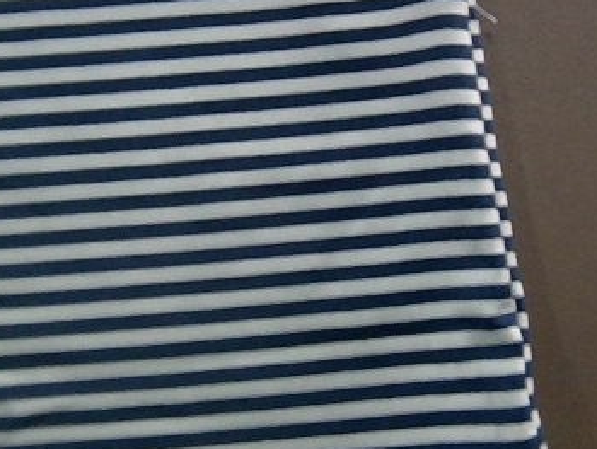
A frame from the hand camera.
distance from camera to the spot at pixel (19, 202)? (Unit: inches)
about 7.1 in
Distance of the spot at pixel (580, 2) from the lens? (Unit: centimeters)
about 17.0 cm
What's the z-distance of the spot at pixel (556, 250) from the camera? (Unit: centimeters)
about 17.1 cm
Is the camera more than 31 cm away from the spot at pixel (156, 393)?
no
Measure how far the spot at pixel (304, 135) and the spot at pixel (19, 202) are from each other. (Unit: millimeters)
about 64 mm
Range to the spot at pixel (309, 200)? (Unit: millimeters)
about 172 mm
